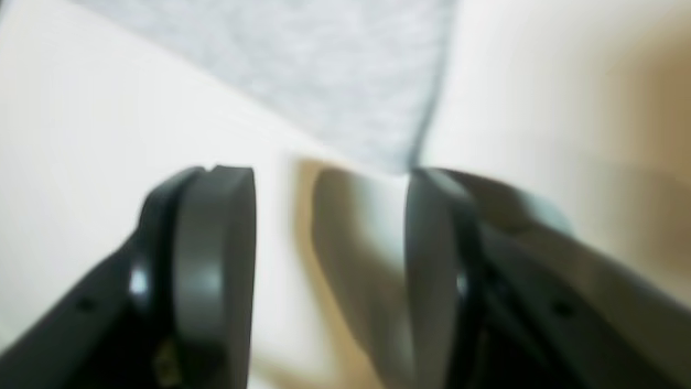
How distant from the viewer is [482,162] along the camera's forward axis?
125 mm

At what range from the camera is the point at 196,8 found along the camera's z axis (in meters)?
0.163

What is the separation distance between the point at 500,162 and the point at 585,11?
0.101 feet

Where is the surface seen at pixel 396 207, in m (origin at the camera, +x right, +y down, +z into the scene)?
(0.012, 0.003, 0.142)

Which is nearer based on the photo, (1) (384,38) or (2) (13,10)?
(1) (384,38)

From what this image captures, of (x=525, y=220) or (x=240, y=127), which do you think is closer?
(x=525, y=220)

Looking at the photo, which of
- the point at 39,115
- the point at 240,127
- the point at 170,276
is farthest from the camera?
the point at 39,115

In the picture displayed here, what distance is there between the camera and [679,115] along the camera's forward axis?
0.101 metres

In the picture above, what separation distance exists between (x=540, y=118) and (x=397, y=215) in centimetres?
4.1

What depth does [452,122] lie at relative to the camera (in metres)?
0.127

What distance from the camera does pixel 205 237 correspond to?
3.43 inches

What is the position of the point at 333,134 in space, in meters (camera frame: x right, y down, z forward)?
(-0.003, -0.014, 0.148)

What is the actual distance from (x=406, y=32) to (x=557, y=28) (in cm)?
3.1

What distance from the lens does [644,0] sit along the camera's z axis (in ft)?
0.325

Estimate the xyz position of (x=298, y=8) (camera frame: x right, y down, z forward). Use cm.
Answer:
(-1.1, -4.2, 14.2)

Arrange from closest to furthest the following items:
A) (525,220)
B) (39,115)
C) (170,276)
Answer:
1. (170,276)
2. (525,220)
3. (39,115)

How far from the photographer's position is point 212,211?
9.0 centimetres

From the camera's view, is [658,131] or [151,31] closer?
[658,131]

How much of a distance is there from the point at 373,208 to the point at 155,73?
8.4 cm

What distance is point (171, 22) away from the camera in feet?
0.562

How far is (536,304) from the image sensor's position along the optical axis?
0.255 feet
